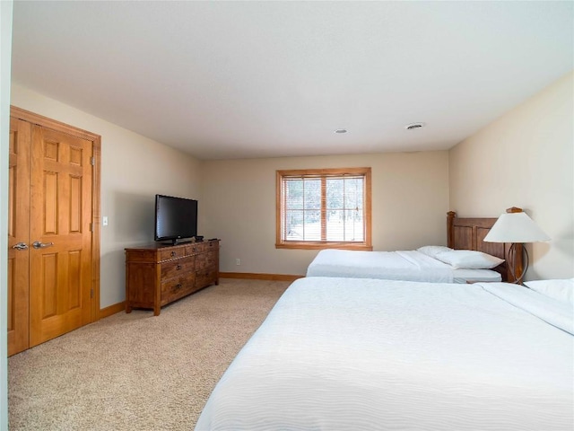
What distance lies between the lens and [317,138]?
3.98 m

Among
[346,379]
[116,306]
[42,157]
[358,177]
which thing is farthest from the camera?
[358,177]

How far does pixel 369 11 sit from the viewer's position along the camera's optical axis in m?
1.52

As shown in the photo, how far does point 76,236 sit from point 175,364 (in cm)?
188

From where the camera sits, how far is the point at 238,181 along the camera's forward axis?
5.39 metres

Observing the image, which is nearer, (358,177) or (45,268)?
(45,268)

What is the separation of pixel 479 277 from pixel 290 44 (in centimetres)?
281

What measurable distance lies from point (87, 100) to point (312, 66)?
2.29m

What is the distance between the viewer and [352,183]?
16.6 ft

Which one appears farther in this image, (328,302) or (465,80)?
(465,80)

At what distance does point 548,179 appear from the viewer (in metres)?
2.38

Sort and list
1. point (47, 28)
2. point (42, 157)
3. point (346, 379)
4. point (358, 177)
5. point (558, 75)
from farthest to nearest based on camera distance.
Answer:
point (358, 177), point (42, 157), point (558, 75), point (47, 28), point (346, 379)

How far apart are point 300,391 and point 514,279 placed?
2.81 m

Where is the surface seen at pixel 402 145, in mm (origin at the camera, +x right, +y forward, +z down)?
(1844, 4328, -1127)

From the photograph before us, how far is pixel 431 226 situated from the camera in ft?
15.4

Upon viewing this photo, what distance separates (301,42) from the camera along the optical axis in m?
1.80

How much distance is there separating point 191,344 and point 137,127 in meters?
2.78

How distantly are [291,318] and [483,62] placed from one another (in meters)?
2.29

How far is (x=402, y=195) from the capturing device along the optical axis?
4797 mm

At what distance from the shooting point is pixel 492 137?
3.28 m

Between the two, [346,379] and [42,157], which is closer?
[346,379]

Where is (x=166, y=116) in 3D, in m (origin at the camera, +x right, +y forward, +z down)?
(-1.39, 3.12, -1.14)

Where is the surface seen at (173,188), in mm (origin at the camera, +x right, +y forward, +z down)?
(-1955, 4660, -471)
